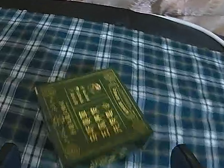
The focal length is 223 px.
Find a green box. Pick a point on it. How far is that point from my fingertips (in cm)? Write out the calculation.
Where the fingertips would meet: at (94, 143), depth ≈ 13.1 cm
Green box: at (92, 116), depth ≈ 14.9 cm
Forward = object depth − fingertip depth = 14.9 − 13.1 = 1.8 cm
Right of the fingertips ≈ -0.1 cm
Down from the fingertips ≈ -1.3 cm
Straight-line distance = √(forward² + right² + down²) = √(1.8² + (-0.1)² + (-1.3)²) = 2.2 cm
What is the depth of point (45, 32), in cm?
24.8
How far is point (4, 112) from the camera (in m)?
0.175
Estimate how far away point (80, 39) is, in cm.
24.7
